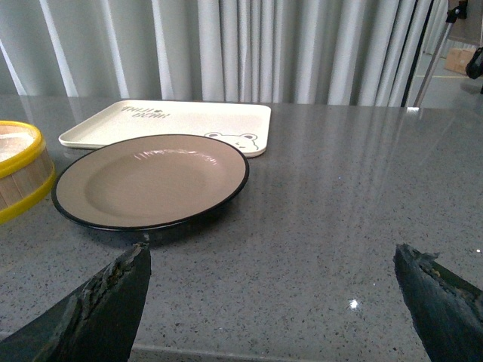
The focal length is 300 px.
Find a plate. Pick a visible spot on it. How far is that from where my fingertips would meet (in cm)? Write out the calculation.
Where the fingertips would meet: pixel (265, 252), depth ≈ 10.0 cm
Plate: pixel (149, 182), depth ≈ 39.2 cm
Forward = object depth - fingertip depth = 39.2 - 10.0 = 29.2 cm
Right of the fingertips ≈ -12.8 cm
Down from the fingertips ≈ -2.5 cm
Total distance = √(forward² + right² + down²) = √(29.2² + (-12.8)² + (-2.5)²) = 32.0 cm
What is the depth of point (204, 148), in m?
0.44
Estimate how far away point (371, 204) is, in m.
0.39
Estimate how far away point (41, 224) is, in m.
0.35
